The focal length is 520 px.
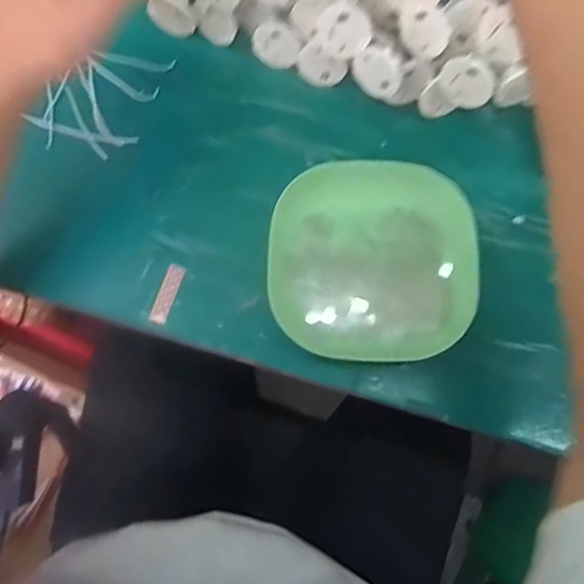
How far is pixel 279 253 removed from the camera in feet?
1.269

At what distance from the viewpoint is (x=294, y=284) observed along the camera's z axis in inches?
14.80

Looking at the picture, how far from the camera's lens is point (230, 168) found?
0.412 metres

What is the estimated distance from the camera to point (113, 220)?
40.4 centimetres

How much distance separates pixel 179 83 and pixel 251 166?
0.098 m

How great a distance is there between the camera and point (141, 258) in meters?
0.396

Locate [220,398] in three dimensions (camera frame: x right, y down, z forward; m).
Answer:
(-0.093, 0.137, 0.675)

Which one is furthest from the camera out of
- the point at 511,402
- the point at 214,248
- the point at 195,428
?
the point at 195,428

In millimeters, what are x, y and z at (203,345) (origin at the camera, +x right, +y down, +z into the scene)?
(-63, 38, 374)

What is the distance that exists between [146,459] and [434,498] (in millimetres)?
345

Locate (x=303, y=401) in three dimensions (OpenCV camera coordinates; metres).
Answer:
(0.015, 0.142, 0.678)

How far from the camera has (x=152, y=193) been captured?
1.343ft

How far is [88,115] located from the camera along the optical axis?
0.421 meters

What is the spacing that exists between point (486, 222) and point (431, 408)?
15.0 cm

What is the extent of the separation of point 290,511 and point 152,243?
418 mm

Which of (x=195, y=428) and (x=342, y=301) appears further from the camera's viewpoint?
(x=195, y=428)

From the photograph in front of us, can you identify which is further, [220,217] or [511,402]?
[220,217]

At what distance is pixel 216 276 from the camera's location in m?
0.392

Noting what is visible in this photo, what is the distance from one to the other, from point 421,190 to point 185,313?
7.67 inches

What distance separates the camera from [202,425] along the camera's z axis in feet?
2.191

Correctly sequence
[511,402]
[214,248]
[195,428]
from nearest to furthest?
[511,402]
[214,248]
[195,428]

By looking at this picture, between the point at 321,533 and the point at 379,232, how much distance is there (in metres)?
0.415
